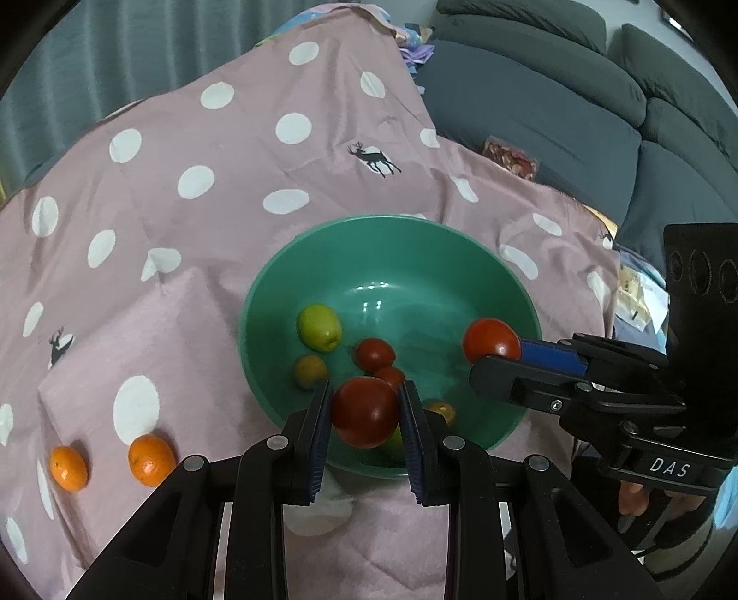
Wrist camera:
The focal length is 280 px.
Suppose the spotted cloth at <132, 257> gets nudged to the right in the picture; would it end up more centred?
A. no B. yes
B
Suppose the lens faces south horizontally: is the spotted cloth at <132, 257> more to the east or west of the image centre?
A. east B. west
A
